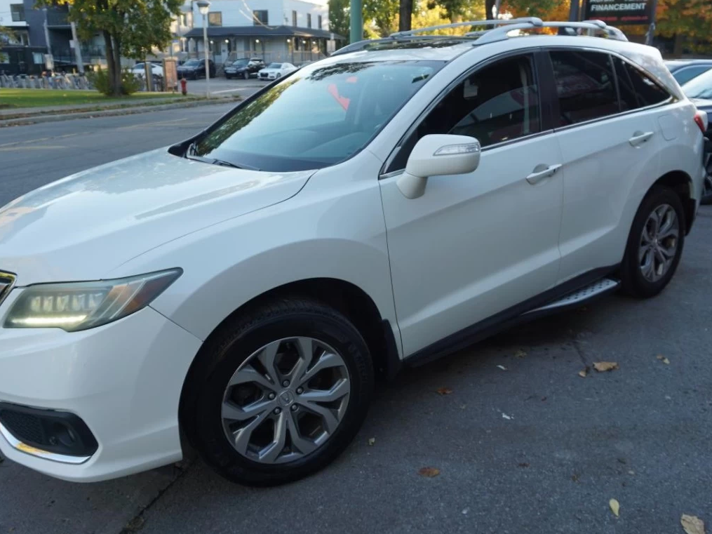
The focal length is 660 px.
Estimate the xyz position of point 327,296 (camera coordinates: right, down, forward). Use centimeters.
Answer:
(-12, 13, 286)

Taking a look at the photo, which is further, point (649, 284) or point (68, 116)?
point (68, 116)

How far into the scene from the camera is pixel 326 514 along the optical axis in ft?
8.56

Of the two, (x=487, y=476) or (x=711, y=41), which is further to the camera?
(x=711, y=41)

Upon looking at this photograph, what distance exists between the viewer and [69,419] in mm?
2255

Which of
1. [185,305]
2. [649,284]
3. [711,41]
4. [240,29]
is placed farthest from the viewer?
[240,29]

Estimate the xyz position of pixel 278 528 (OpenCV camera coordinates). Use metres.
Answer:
(-0.30, 1.00, 2.53)

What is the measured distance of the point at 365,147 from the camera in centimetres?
297

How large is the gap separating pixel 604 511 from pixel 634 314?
226cm

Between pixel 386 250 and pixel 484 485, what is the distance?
107 cm

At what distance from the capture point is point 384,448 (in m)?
3.03

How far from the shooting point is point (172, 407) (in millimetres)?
2375

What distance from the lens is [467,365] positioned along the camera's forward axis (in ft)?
12.6

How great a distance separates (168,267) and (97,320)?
0.29 meters

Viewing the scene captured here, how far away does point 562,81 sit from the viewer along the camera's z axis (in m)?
3.78

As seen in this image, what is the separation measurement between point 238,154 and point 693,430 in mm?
2607

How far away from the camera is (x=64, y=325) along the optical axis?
7.42 ft

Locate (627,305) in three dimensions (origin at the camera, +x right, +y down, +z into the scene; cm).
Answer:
(193, 27, 465)

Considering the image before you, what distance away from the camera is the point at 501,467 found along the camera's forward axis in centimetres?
286

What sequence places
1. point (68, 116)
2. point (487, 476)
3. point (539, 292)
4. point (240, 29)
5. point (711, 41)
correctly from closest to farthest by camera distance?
point (487, 476) < point (539, 292) < point (68, 116) < point (711, 41) < point (240, 29)

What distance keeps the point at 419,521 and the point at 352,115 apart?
1956 mm

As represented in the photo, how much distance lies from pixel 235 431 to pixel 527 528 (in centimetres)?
118
